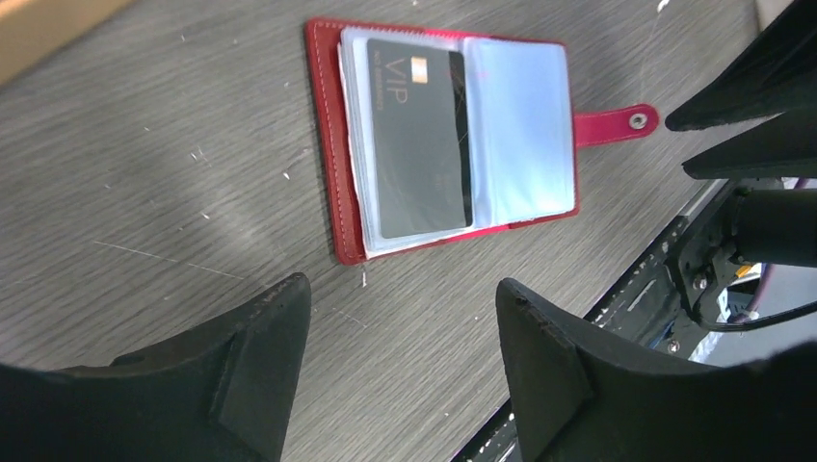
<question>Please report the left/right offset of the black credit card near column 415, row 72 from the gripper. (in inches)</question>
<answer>0.2 inches right, approximately.</answer>
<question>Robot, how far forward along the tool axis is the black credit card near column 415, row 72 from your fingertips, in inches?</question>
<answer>Still 3.7 inches.</answer>
